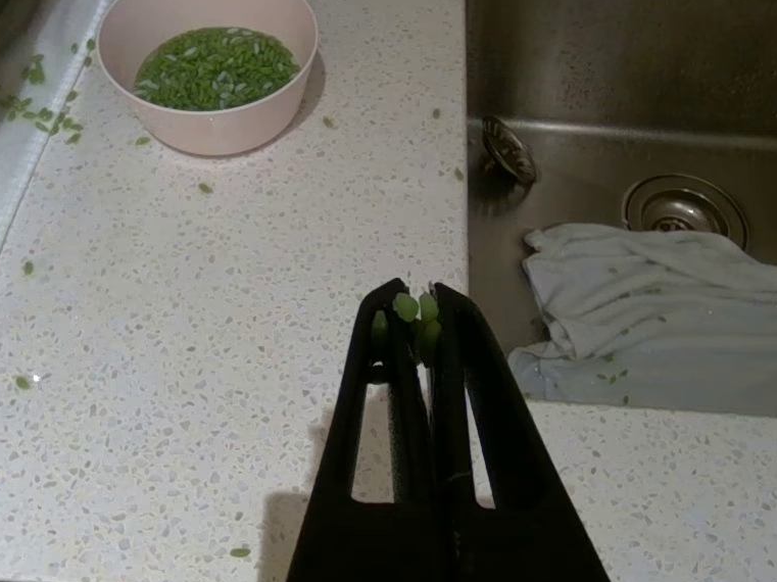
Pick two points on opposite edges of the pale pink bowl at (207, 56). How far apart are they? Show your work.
Physical size ~ 12.2 cm
Endpoints: (102, 23), (304, 87)
Size in pixels = sqrt((304 - 102)**2 + (87 - 23)**2) = 212 px
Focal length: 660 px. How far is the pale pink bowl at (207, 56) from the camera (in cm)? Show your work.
Distance from the camera = focal length * physical size / size in pixels = 660 * 12.2 / 212 = 38.0 cm
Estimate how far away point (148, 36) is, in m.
0.388
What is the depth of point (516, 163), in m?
0.667
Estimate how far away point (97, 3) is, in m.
0.441
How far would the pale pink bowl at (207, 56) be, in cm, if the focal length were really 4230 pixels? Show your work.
Distance from the camera = focal length * physical size / size in pixels = 4230 * 12.2 / 212 = 243.4 cm
